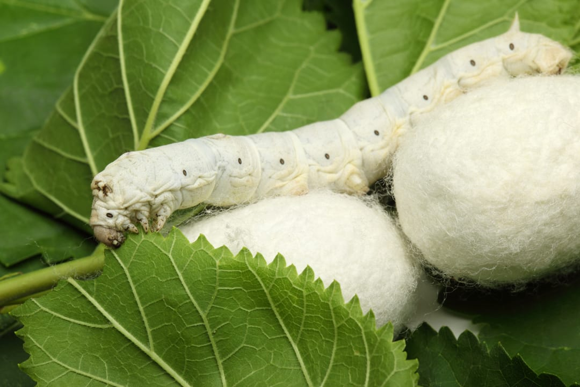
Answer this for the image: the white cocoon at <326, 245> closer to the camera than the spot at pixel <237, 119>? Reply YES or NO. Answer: YES.
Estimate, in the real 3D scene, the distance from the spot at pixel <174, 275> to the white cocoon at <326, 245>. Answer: 0.8 inches.
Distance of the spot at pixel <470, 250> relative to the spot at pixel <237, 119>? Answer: 1.8 inches.
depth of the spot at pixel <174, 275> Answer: 4.4 inches.
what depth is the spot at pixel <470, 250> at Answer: 4.6 inches.
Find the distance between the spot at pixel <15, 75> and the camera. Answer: 6.4 inches.
